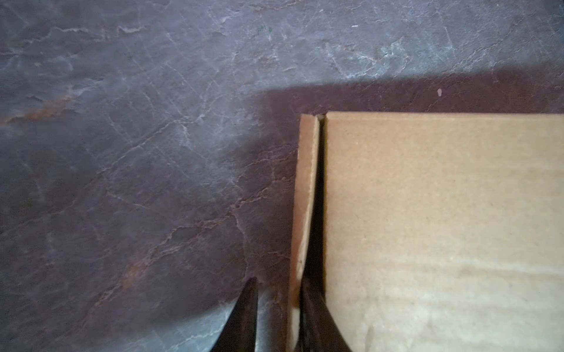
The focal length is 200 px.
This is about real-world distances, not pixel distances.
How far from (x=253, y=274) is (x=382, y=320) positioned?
73mm

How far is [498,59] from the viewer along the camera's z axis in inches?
8.36

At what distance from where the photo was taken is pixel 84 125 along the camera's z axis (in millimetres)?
117

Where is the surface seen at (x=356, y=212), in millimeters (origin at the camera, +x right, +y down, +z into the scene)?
(40, 18, 103)

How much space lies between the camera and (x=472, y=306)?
0.312 feet

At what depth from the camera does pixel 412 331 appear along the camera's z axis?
3.69 inches

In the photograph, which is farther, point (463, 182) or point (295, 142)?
point (295, 142)

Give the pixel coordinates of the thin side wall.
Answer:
(304,189)

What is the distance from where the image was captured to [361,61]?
0.559 ft

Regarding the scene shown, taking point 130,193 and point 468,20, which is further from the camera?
point 468,20

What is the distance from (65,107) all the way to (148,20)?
7.4cm

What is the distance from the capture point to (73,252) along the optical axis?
108 millimetres

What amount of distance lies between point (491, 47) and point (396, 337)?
11.38 inches

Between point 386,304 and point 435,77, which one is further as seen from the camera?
point 435,77

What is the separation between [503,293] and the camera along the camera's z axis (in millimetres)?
96

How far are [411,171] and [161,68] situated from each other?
164 millimetres

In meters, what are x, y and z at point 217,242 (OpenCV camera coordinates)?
(-0.039, 0.040, 0.125)

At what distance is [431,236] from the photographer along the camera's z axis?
100 millimetres
